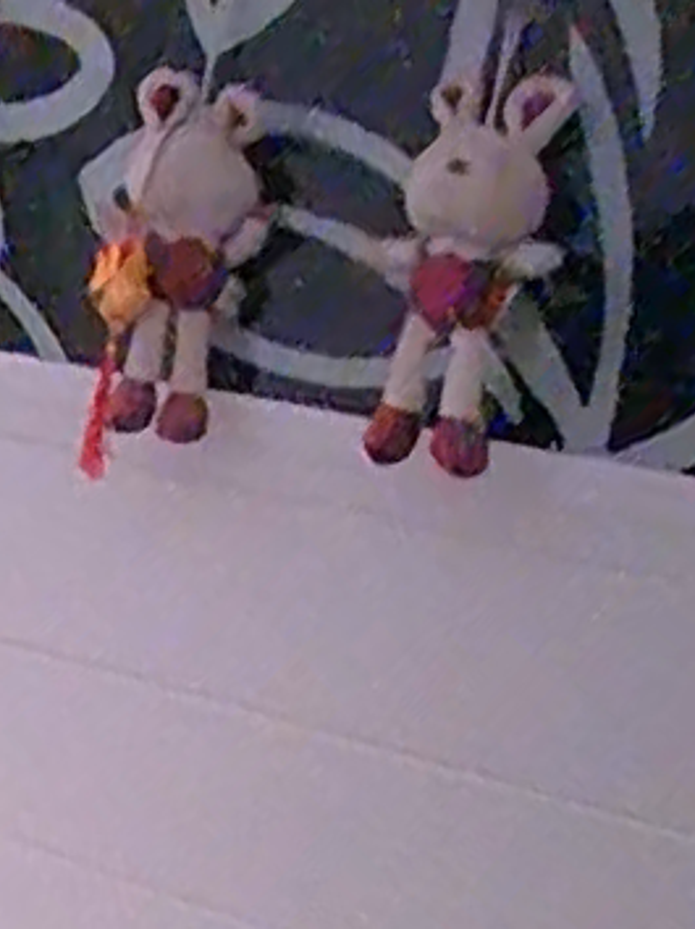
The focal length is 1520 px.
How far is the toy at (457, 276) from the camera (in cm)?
77.1
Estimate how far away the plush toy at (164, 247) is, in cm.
84.7
